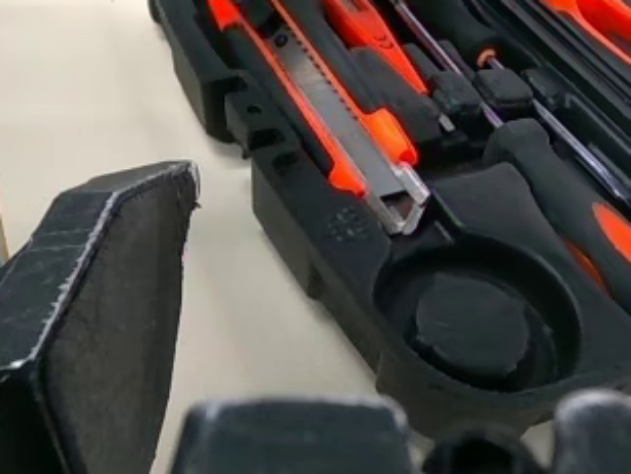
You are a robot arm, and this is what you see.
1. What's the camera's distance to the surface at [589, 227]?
approx. 25.0 centimeters
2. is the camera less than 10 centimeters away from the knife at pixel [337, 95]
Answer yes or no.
no
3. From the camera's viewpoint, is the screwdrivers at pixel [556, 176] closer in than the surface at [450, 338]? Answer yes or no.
no
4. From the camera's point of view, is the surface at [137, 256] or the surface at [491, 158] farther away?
the surface at [491, 158]
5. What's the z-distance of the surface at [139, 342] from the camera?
approx. 8.0 centimeters
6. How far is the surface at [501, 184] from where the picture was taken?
approx. 26.1 centimeters
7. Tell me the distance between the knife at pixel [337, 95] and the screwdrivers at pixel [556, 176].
approx. 8.0 centimeters
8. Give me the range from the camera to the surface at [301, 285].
approx. 24.6 centimeters
